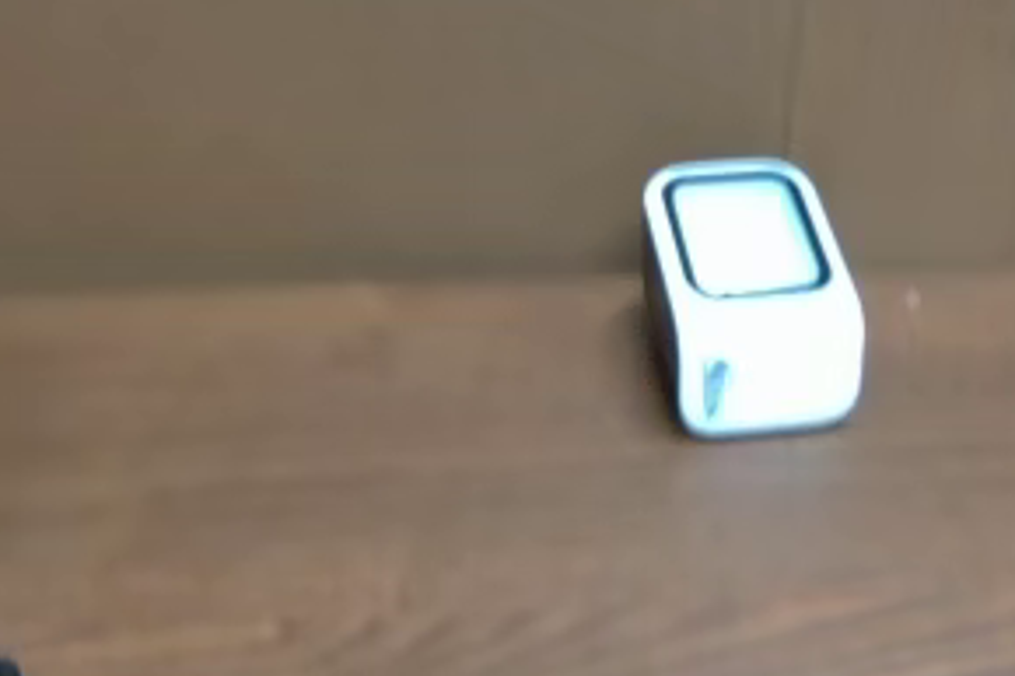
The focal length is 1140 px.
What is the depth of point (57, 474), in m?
0.539
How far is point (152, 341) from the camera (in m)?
0.629
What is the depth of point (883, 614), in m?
0.462
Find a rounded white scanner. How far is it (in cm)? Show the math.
Position in the image: (750, 292)
Opposite edges: (739, 158), (767, 433)
Size in pixels = √((767 − 739)² + (433 − 158)²) = 276 px
Real size ≈ 14.4 cm
Depth = focal length × real size ÷ size in pixels = 1140 × 14.4 ÷ 276 = 59.5 cm
